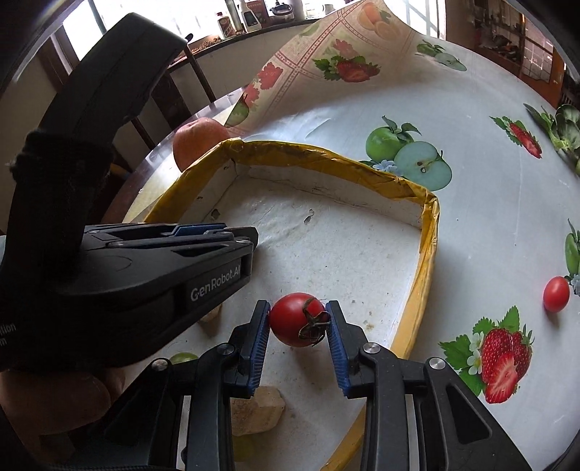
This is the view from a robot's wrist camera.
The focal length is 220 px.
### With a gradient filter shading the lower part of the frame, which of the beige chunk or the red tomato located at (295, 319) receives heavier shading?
the beige chunk

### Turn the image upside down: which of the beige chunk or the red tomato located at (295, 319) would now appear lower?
the red tomato

